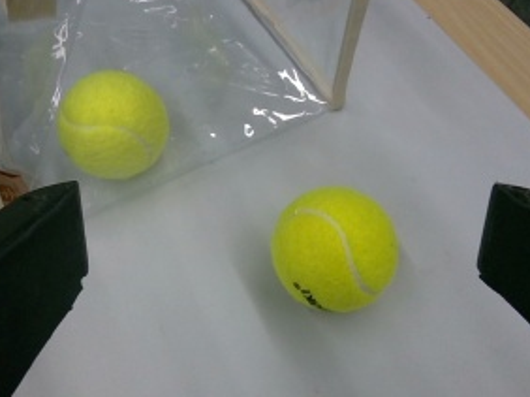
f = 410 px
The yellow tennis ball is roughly 0.064 m across.
